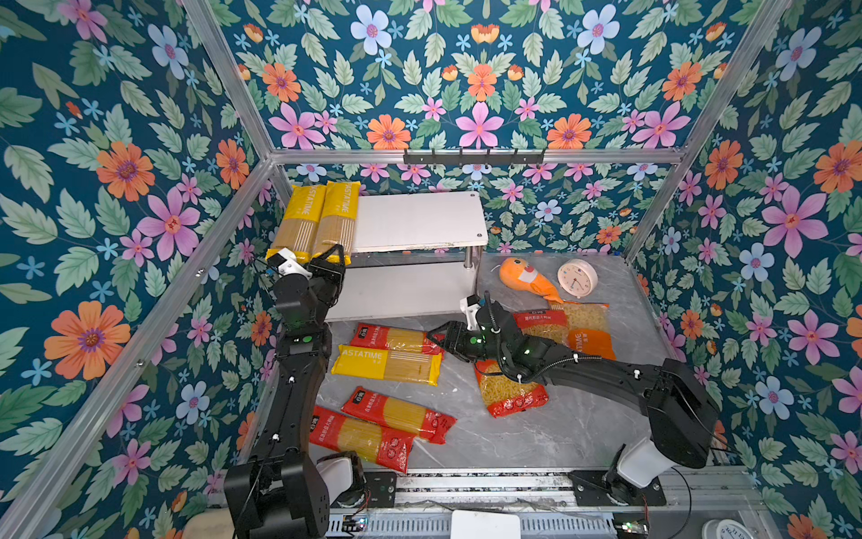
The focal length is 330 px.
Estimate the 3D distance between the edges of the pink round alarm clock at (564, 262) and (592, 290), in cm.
12.4
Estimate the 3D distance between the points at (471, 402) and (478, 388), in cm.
4.2
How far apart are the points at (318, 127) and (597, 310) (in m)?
0.97
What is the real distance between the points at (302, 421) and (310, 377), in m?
0.07
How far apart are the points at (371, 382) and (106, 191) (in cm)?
66.5
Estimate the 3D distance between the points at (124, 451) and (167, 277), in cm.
31.3
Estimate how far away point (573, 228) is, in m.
1.18
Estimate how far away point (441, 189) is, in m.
1.06
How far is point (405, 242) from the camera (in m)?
0.78
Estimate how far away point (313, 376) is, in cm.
53.9
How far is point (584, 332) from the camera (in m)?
0.97
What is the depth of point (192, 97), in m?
0.70
